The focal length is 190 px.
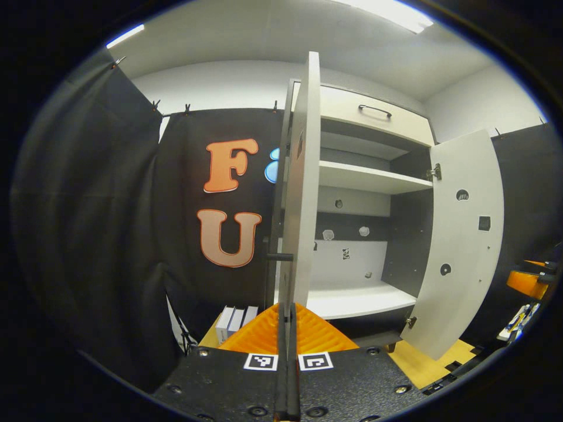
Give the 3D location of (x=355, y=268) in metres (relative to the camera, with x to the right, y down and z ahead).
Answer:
(0.104, 0.092, 0.238)

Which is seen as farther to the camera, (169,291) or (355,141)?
(169,291)

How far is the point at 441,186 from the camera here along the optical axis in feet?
0.46

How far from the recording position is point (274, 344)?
0.225 feet

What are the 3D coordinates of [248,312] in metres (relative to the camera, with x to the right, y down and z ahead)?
(-0.038, 0.128, 0.178)

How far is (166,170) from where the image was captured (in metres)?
0.28

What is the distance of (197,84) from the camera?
0.32 meters

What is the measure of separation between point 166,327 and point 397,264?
1.404 ft

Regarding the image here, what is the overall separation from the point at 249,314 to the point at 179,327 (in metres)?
0.24

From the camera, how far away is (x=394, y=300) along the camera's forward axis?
163 mm

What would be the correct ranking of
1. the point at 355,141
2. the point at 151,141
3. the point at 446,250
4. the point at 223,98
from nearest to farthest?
the point at 446,250, the point at 355,141, the point at 151,141, the point at 223,98

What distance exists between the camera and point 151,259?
251 mm

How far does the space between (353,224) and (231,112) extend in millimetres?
321

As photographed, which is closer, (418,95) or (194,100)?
(194,100)

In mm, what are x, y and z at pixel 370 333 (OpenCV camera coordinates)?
(114, 180, 172)

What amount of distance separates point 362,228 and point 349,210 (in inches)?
1.44

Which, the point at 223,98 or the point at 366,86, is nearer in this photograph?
the point at 223,98

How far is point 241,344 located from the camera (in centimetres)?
6.7

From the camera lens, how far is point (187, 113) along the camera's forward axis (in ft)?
1.00

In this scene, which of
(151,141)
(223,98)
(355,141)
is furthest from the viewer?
(223,98)

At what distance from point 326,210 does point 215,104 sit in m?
0.33

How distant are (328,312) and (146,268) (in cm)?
28.5

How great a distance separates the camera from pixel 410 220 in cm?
19.8
